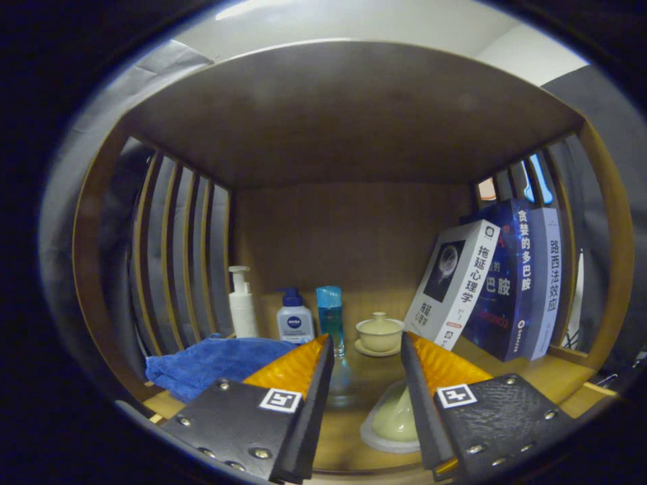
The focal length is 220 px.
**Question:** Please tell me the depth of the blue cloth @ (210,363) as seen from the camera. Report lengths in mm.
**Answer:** approx. 198 millimeters

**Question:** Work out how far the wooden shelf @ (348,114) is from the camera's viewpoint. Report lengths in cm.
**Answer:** approx. 21.7 centimeters

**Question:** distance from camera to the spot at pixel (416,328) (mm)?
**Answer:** approx. 317 millimeters

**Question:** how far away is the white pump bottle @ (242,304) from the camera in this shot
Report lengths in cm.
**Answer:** approx. 35.5 centimeters

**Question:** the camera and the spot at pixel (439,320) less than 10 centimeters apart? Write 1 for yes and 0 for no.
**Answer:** 0

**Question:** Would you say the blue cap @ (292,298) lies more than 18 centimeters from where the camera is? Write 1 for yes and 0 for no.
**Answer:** 1

